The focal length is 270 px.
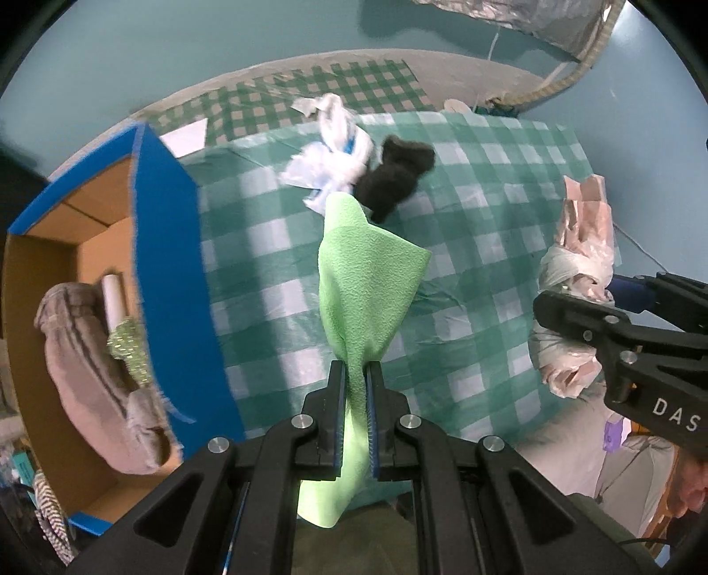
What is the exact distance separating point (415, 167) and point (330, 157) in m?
0.075

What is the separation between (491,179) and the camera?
0.257 m

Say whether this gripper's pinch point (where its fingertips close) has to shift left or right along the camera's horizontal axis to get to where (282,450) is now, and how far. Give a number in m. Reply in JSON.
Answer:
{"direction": "left", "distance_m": 0.019}

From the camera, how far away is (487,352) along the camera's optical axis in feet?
0.776

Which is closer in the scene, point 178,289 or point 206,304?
point 178,289

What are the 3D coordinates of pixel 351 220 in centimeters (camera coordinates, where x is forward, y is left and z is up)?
(12.2, 0.1, 3.6)

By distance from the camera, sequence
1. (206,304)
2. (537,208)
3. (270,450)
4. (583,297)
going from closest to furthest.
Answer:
(270,450) → (583,297) → (206,304) → (537,208)

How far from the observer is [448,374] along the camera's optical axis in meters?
0.230

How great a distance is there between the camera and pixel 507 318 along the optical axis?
0.243 metres

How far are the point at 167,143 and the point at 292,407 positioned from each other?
0.798 metres

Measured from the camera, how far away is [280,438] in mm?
69

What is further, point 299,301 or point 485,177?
point 485,177

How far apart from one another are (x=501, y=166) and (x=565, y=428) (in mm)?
324

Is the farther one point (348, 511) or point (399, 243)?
point (348, 511)

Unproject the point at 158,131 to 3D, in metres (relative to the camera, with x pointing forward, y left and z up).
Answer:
(0.546, 0.587, 0.506)

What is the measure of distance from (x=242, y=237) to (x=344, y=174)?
0.104 m

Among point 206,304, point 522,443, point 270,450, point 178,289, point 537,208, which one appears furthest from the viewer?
point 537,208

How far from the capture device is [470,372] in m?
0.233

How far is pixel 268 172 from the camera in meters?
0.231

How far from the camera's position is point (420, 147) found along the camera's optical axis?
0.208 meters

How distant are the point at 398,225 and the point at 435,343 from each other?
111mm

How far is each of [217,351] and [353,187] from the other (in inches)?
7.11

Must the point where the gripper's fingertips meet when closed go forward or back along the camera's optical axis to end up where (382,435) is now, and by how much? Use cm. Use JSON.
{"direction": "back", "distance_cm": 5.6}

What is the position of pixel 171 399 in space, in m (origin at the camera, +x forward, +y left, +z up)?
(0.110, 0.093, -0.052)

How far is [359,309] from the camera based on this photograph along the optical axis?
0.108 metres

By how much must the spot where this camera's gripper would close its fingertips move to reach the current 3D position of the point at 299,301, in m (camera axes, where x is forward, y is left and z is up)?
(0.093, 0.043, 0.031)

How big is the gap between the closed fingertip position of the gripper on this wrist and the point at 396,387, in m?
0.110
